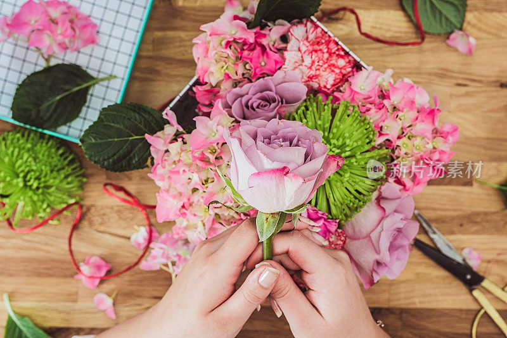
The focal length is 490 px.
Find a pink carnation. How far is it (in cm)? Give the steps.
Location: (317, 57)
Opposite edges: (289, 30), (343, 82)
Size in the image = sqrt((343 - 289)^2 + (82 - 30)^2) = 75 px
Real size: about 6.1 cm
Depth = focal length * real size / size in the image = 490 * 6.1 / 75 = 39.9 cm
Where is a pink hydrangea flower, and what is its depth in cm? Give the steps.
Location: (402, 126)
Opposite edges: (363, 69), (439, 176)
Size in the image = sqrt((439 - 363)^2 + (176 - 69)^2) = 131 px
Real size: about 10.6 cm
Depth = focal length * real size / size in the image = 490 * 10.6 / 131 = 39.6 cm
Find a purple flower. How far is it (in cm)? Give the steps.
Location: (265, 97)
Opposite edges: (222, 108), (305, 87)
Size in the image = sqrt((305 - 222)^2 + (108 - 87)^2) = 86 px
Real size: about 6.6 cm
Depth = focal length * real size / size in the image = 490 * 6.6 / 86 = 37.6 cm
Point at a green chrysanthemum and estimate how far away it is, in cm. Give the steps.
Location: (347, 146)
Opposite edges: (329, 99), (355, 213)
Size in the image = sqrt((355 - 329)^2 + (213 - 99)^2) = 117 px
Real size: about 9.0 cm
Depth = focal length * real size / size in the image = 490 * 9.0 / 117 = 37.7 cm
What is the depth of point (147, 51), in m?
0.520
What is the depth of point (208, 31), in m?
0.395
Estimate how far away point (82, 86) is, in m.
0.494
